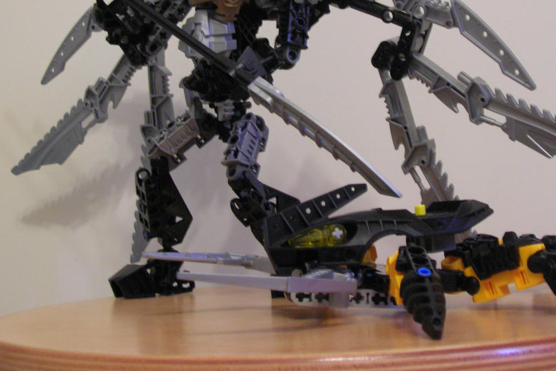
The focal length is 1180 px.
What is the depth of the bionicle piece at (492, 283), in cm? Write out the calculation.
Opposite edges: (441, 265), (544, 249)
Real size: about 4.7 cm
Size in pixels = sqrt((544 - 441)^2 + (265 - 249)^2) = 104 px
Distance = focal length * real size / size in pixels = 1180 * 4.7 / 104 = 53.3 cm
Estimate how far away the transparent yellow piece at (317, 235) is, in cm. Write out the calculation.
Opposite edges: (288, 241), (346, 235)
Real size: about 2.7 cm
Size in pixels = sqrt((346 - 288)^2 + (241 - 235)^2) = 58 px
Distance = focal length * real size / size in pixels = 1180 * 2.7 / 58 = 54.9 cm
